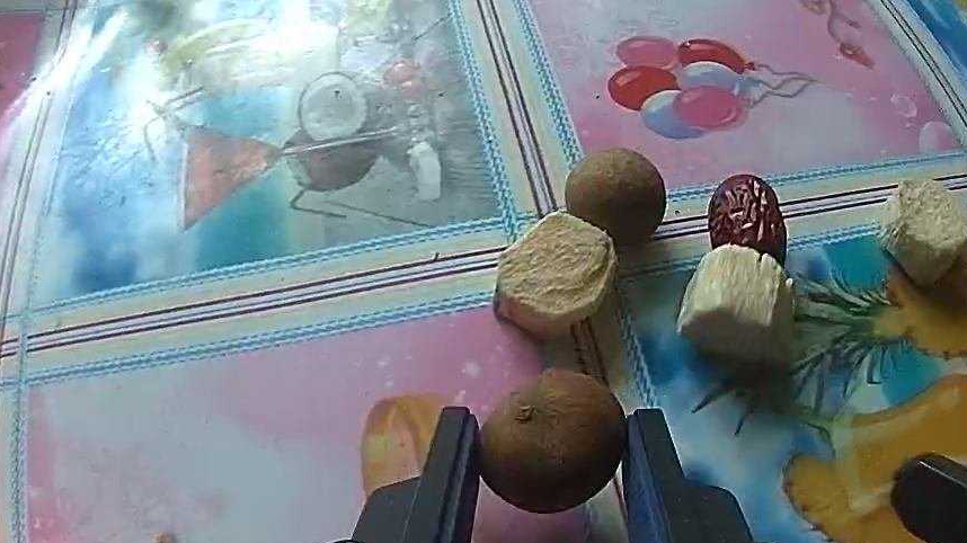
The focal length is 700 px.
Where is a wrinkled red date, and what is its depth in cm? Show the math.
Pixel: (747, 216)
Edge pixels: (709, 206), (785, 222)
Span in the image = √((785 - 709)² + (222 - 206)²) = 78 px
Actual span ≈ 1.8 cm
Depth = focal length · actual span / span in the image = 700 · 1.8 / 78 = 16.2 cm
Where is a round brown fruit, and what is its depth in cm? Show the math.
Pixel: (552, 442)
Edge pixels: (495, 495), (611, 390)
Span in the image = √((611 - 495)² + (495 - 390)²) = 156 px
Actual span ≈ 2.7 cm
Depth = focal length · actual span / span in the image = 700 · 2.7 / 156 = 12.1 cm
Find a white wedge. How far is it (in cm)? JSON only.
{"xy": [735, 304], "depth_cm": 13.6}
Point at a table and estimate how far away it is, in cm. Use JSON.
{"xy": [241, 466], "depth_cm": 13.2}
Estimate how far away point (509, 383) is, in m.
0.15
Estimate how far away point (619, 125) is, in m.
0.18
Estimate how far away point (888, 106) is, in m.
0.20
